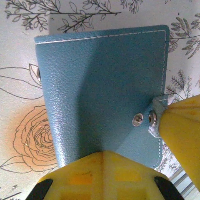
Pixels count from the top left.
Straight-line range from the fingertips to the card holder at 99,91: 4.1 centimeters.
